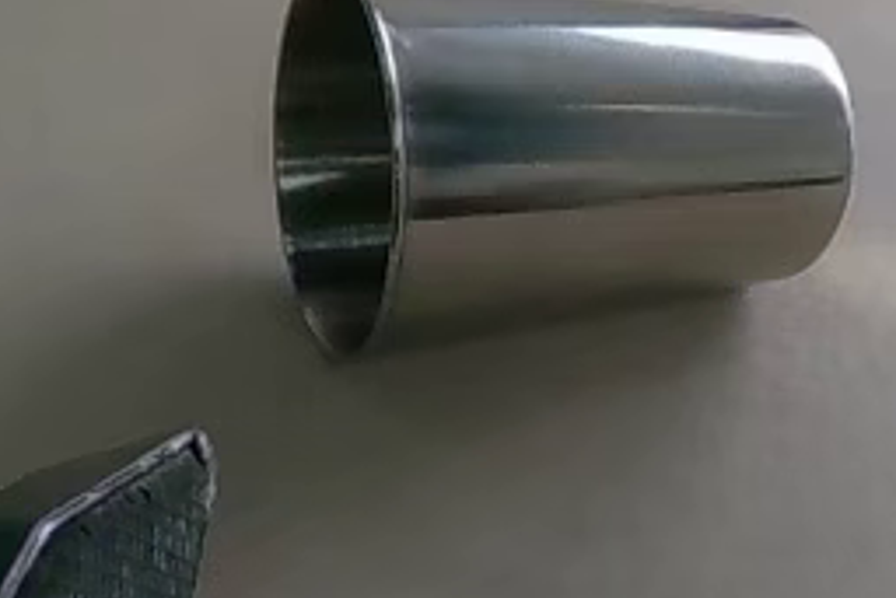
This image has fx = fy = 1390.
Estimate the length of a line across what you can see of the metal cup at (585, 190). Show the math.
True span ≈ 9.0 cm
Edge pixels: (278, 149), (836, 225)
Apparent span = √((836 − 278)² + (225 − 149)²) = 563 px
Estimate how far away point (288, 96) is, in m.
0.215
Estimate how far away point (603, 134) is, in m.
0.195
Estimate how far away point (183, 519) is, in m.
0.096
